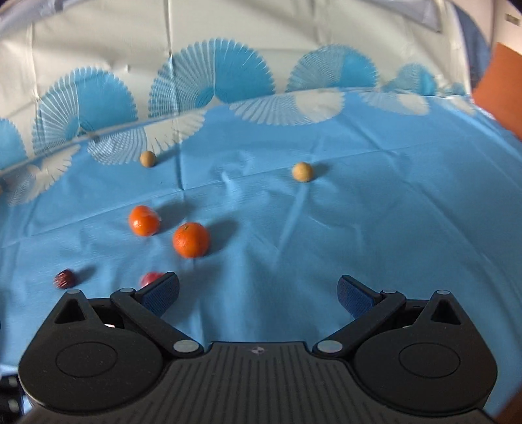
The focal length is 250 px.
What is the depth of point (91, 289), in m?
0.21
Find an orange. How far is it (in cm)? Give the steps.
Location: (191, 239)
Opposite edges: (191, 222), (191, 258)
Apparent span = 258 - 222 = 36 px
True span: about 3.5 cm
Depth = focal length * true span / apparent span = 250 * 3.5 / 36 = 24.3 cm
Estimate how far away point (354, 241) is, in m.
0.24
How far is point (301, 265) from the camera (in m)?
0.23
